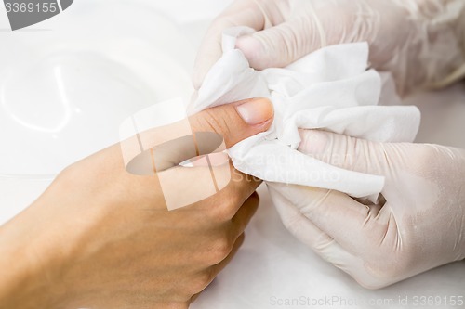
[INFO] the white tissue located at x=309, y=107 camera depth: 18.2 in
